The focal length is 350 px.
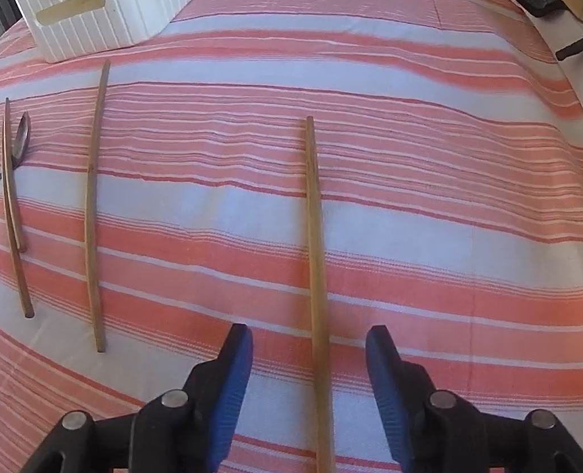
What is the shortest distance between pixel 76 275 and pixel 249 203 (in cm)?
9.6

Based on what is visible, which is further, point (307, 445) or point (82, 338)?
point (82, 338)

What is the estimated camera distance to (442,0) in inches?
10.24

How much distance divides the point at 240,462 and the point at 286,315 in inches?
2.42

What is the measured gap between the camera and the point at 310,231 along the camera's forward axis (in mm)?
152

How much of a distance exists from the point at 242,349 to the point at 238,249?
55mm

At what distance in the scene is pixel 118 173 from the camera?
0.589 feet

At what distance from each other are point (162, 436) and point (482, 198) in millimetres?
164

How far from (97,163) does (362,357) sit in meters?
0.18

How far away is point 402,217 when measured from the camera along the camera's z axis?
0.498 ft

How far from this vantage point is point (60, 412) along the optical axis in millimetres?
116

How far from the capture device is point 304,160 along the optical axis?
172 millimetres

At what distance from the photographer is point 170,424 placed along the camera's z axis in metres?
0.07

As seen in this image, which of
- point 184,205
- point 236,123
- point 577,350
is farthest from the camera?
point 236,123

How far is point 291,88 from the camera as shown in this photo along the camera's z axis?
201 mm

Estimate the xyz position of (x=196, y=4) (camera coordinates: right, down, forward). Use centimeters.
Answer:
(-10.0, -23.5, 28.6)

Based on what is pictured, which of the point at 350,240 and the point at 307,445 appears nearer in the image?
the point at 307,445

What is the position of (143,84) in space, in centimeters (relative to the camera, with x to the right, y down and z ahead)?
(-10.8, -11.0, 21.9)

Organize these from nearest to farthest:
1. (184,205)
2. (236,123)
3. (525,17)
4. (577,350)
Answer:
(577,350) < (184,205) < (236,123) < (525,17)

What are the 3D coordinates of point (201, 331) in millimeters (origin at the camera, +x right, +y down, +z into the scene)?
(-37, 38, 134)

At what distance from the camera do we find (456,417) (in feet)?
0.21

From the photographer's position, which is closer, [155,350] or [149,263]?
[155,350]

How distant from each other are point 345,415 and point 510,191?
0.444ft
